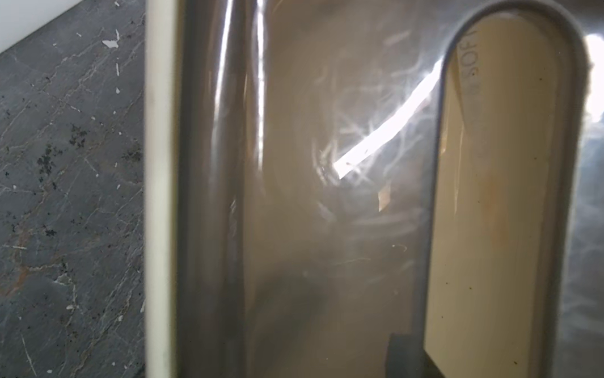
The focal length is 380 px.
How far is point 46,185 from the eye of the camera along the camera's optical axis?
0.20 metres

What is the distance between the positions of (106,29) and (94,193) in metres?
0.10

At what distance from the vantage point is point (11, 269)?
0.637 feet

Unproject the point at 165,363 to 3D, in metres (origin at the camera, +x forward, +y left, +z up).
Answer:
(0.065, 0.023, -0.026)

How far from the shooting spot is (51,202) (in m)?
0.20

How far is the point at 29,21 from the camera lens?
20.9 centimetres

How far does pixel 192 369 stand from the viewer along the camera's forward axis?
7.7 cm

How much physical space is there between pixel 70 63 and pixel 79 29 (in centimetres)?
2.2

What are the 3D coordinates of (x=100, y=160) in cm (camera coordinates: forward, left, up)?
(21.0, 11.4, 1.6)

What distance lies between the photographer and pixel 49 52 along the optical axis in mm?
216

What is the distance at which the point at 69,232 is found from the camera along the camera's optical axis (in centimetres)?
20.1

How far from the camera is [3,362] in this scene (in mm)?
187

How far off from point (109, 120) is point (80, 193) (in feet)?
0.14

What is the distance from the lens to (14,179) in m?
0.20

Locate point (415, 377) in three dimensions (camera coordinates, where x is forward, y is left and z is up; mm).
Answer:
(75, -21, -32)
